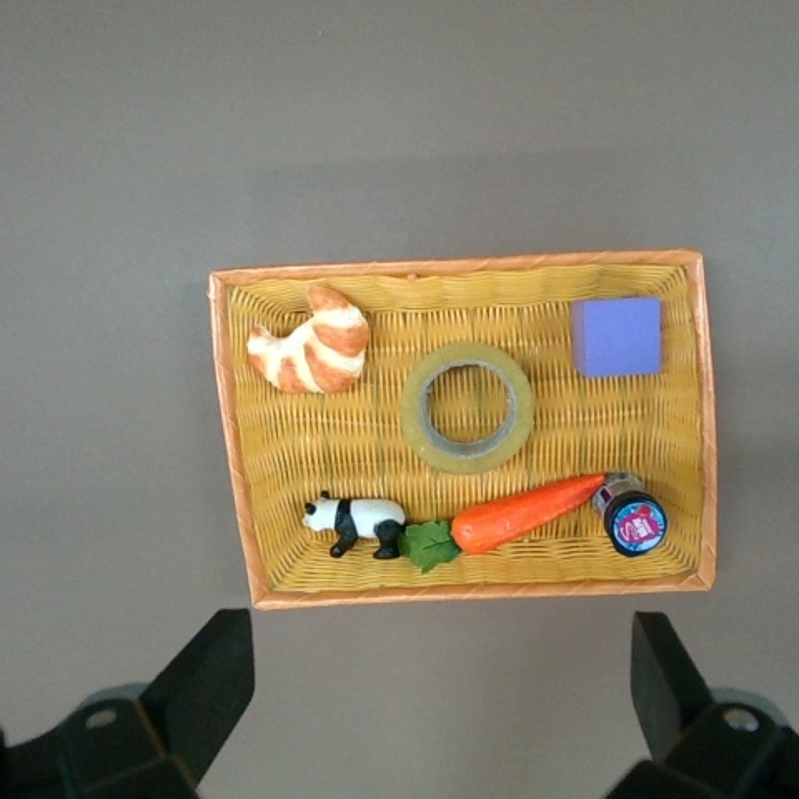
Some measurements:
(1) What horizontal direction, left or right, takes the tape to the purple block at column 616, row 342 in this picture?
Solution: right
(2) is the carrot on the right or left of the robot hand in this shot?
Solution: right
(3) If the robot picked up the purple block at column 616, row 342, which way would it have to carry it in the image to reach the carrot, down or up?
Solution: down
(4) With a forward move of 21 in, do the fingertips end up beyond where they'd be level with the purple block at column 616, row 342?
Solution: yes
